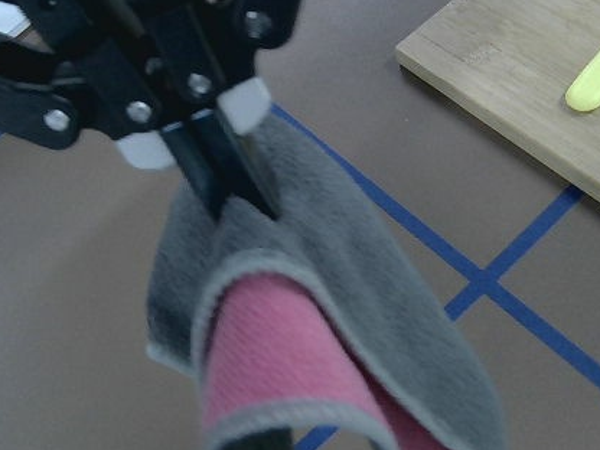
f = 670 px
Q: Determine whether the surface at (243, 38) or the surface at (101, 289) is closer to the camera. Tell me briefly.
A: Closer: the surface at (243, 38)
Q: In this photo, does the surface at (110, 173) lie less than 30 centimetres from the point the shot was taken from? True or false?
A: false
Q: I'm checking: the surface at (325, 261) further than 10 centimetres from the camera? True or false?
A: true
